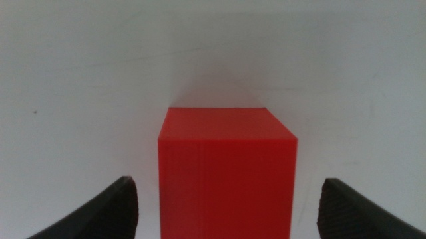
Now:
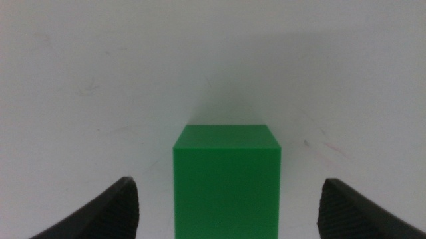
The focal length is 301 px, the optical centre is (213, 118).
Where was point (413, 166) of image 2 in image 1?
out of view
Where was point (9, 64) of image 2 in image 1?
out of view
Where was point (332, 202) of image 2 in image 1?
on the gripper
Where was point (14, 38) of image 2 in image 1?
out of view
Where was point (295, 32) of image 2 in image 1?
out of view
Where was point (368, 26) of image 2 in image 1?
out of view
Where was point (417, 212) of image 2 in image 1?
out of view
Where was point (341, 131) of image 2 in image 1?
out of view
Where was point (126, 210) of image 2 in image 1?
on the gripper
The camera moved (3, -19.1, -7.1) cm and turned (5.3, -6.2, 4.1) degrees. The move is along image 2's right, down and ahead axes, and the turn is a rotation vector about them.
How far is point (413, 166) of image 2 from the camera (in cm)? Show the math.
Match in image 1: out of view, so can't triangulate
Depth by eye ≈ 18.4 cm
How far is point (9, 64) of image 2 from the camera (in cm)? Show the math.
Match in image 1: out of view, so can't triangulate
Depth by eye ≈ 17.3 cm
